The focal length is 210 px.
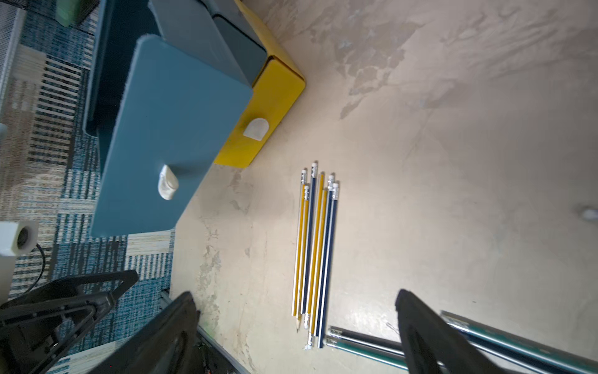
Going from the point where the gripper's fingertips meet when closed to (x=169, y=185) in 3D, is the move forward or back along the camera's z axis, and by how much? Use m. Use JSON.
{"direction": "forward", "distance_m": 0.067}

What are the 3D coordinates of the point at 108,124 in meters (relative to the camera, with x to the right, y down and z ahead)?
(-0.228, -0.070, 0.257)

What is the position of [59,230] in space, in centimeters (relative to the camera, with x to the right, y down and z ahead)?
(-57.4, 10.4, 51.2)

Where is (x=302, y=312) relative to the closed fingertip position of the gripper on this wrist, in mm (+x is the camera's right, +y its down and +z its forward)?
(9, 110, 188)

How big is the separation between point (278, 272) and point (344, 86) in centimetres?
26.7

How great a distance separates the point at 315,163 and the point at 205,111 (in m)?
0.18

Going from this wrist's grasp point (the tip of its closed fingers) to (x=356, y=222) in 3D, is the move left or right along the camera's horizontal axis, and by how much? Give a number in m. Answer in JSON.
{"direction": "right", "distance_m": 0.071}

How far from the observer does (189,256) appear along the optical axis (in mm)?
545

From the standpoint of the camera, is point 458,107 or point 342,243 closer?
point 458,107

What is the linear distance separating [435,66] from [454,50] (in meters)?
0.02

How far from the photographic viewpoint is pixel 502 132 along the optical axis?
0.557 ft

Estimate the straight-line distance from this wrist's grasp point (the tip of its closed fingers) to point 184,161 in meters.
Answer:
0.14

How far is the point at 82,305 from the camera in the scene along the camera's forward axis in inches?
7.46

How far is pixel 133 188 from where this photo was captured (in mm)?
169

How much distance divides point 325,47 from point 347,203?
0.21 metres

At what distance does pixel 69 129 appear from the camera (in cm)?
52.9

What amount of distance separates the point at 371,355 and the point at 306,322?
0.09m

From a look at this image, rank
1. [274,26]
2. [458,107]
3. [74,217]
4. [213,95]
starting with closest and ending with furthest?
[213,95]
[458,107]
[274,26]
[74,217]

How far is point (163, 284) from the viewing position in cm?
66.4

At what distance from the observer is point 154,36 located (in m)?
0.11

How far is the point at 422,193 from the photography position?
8.02 inches

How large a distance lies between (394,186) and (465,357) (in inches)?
6.92

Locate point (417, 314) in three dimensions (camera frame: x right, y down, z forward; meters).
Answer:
(0.047, 0.046, 0.081)

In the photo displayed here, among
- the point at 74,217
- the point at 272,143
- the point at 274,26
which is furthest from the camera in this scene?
the point at 74,217

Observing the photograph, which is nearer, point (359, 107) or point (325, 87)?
point (359, 107)

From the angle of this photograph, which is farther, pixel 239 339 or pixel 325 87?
pixel 239 339

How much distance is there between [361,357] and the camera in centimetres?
22.6
